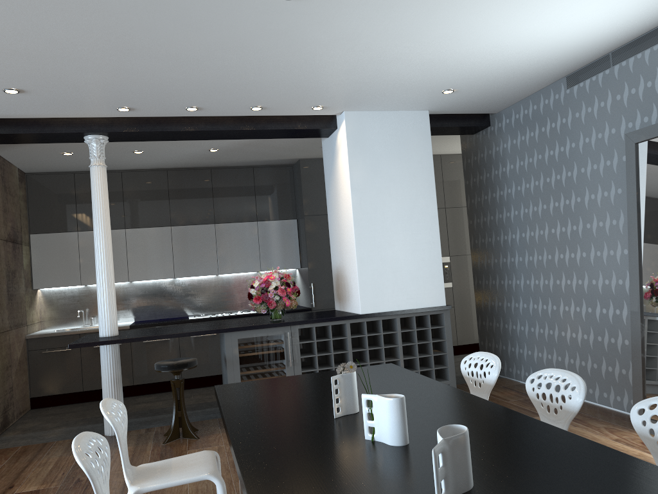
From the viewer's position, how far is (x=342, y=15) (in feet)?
11.8

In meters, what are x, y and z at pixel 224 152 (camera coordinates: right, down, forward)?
(-1.33, -1.20, 7.24)

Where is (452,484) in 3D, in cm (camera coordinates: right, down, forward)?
(35, 67, 160)

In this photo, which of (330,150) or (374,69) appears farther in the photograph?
(330,150)

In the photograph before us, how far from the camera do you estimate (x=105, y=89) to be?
4.59m

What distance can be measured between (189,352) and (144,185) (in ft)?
7.73

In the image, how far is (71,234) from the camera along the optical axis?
7.56 m

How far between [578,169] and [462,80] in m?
1.32

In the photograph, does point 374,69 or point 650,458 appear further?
point 374,69

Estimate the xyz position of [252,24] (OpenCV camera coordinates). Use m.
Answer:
(-0.49, -1.42, 3.64)

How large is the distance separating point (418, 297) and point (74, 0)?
404 cm

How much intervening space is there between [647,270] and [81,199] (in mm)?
6661

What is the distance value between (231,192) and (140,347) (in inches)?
96.2

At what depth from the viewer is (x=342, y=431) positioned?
235cm

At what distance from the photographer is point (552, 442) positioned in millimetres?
2006

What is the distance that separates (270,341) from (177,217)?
10.3 feet

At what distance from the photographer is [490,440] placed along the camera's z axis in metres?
2.08

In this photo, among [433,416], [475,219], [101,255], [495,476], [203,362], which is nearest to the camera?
[495,476]

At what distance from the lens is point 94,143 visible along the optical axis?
5.57 m

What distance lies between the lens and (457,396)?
279cm

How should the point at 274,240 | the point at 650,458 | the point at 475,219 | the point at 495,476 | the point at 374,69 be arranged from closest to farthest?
the point at 495,476 → the point at 650,458 → the point at 374,69 → the point at 475,219 → the point at 274,240

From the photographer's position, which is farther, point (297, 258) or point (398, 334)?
point (297, 258)

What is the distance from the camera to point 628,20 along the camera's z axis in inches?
159
